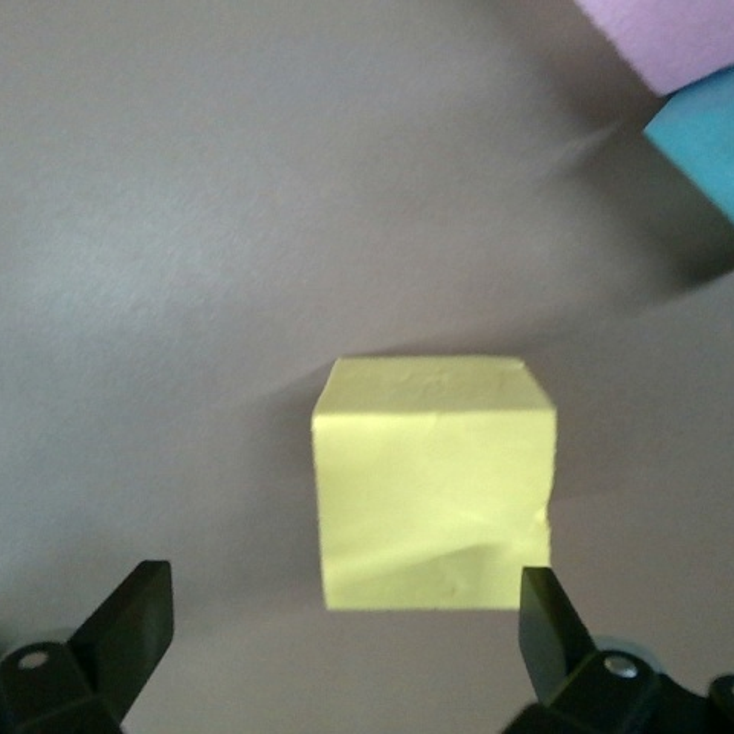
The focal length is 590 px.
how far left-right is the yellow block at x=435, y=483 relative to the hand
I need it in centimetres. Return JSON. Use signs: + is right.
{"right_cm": 2.4}
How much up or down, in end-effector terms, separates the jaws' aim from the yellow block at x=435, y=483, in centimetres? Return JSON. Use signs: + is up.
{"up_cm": 3.4}
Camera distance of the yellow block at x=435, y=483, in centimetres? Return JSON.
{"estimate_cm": 15.5}
